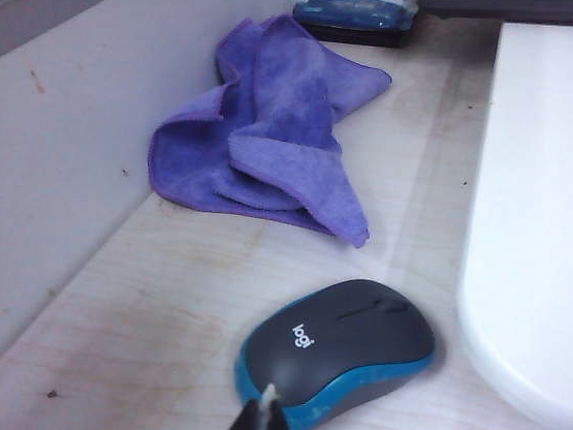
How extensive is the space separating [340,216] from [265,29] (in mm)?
207

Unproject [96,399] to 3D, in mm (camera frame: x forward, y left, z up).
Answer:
(230, 91, -89)

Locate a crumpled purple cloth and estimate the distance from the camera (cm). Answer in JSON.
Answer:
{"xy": [272, 133], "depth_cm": 32.5}

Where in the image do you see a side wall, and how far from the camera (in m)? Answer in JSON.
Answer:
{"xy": [55, 133], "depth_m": 0.266}

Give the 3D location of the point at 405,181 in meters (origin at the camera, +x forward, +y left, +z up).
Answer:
(0.327, -0.084, 0.024)

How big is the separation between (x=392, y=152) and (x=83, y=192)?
215 millimetres

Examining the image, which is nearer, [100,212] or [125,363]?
[125,363]

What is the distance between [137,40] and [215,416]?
9.26 inches

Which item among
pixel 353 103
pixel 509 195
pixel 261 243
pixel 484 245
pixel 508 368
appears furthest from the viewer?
pixel 353 103

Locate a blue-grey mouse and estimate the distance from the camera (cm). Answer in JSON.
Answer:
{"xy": [339, 345], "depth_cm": 19.7}

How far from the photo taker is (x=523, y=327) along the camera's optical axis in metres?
0.17

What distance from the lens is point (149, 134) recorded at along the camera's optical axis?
337 millimetres

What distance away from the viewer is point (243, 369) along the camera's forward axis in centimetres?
20.5

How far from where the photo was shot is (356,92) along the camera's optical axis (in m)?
0.40

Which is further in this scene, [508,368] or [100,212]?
[100,212]

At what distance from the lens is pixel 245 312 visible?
0.847 ft

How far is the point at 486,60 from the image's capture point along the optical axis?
44.3 centimetres

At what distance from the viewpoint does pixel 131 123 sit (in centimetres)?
31.9

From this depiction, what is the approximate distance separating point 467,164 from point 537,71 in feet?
0.24

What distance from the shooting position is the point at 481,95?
15.66 inches
